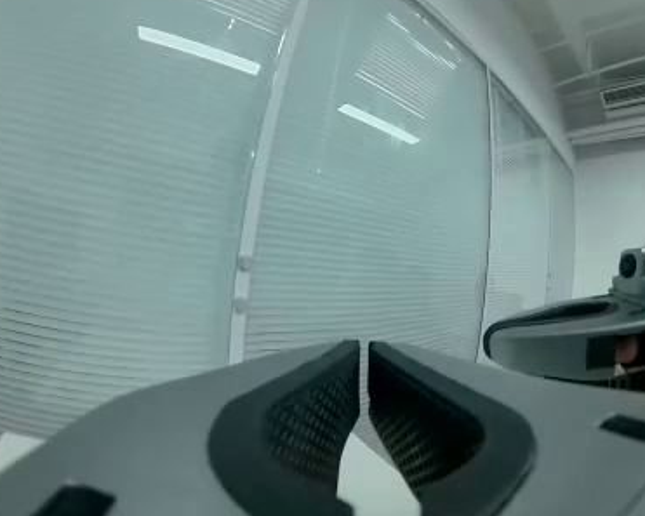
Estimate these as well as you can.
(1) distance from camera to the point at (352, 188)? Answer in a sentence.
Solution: The point at (352, 188) sits 29.6 inches from the camera.
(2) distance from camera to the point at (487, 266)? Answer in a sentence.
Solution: The point at (487, 266) sits 45.1 inches from the camera.
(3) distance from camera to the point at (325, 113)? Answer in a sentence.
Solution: The point at (325, 113) sits 27.3 inches from the camera.
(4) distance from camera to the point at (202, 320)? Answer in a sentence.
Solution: The point at (202, 320) sits 23.6 inches from the camera.
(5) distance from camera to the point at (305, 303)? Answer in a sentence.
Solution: The point at (305, 303) sits 28.0 inches from the camera.
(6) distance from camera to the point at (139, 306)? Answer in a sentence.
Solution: The point at (139, 306) sits 21.0 inches from the camera.
